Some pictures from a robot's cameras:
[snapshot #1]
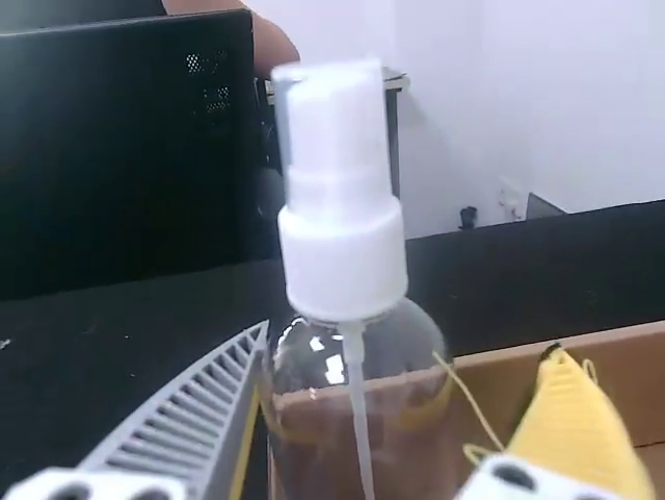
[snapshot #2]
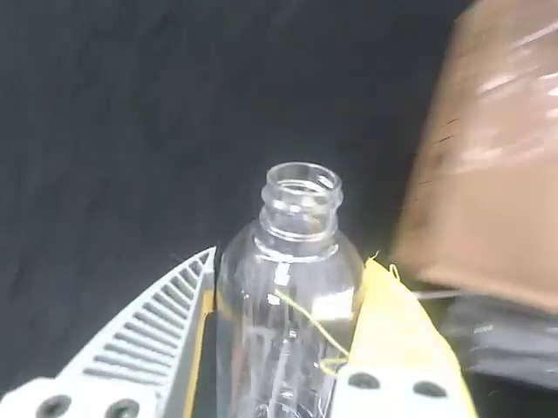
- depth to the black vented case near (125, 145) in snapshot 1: 20 inches.
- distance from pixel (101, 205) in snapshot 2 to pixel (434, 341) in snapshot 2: 8 inches.
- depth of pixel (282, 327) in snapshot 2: 4 inches.
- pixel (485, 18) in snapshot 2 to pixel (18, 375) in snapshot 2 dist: 13 inches.
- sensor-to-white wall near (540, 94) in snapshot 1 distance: 48 inches.
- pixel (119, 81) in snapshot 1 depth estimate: 18 inches.
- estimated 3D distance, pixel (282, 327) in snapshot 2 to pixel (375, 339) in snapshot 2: 1 inch.
